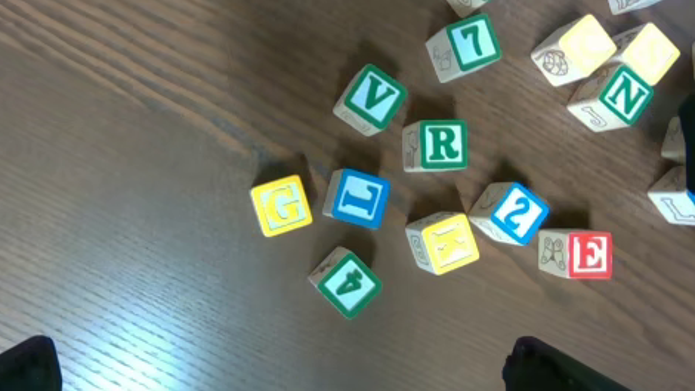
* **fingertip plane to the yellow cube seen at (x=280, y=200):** 0.18 metres
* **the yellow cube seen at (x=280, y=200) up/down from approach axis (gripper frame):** 0.05 metres down
